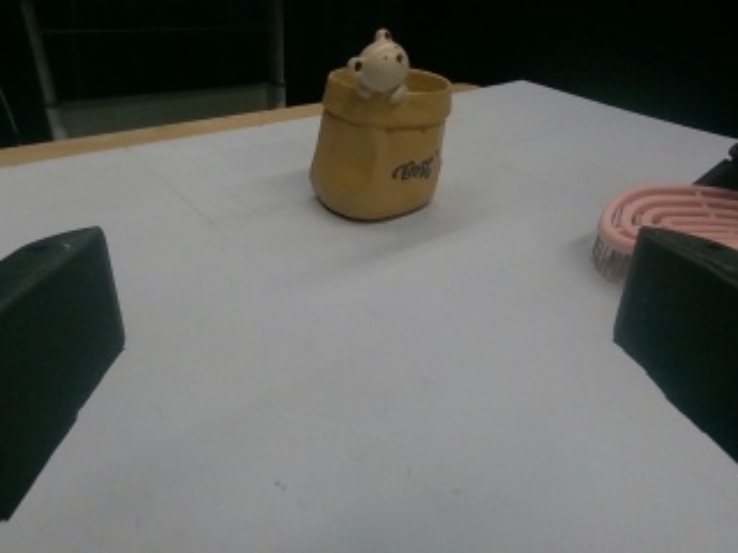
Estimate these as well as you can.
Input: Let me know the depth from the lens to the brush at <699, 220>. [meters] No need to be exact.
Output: 0.28 metres
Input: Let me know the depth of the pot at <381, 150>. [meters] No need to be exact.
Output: 0.29 metres
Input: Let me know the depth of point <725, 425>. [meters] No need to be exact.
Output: 0.07 metres
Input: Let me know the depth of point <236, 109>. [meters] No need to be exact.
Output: 1.74 metres
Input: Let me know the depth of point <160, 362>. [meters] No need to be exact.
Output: 0.20 metres
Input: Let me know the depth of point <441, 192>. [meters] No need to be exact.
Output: 0.36 metres
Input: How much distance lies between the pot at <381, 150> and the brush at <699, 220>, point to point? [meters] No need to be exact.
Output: 0.18 metres
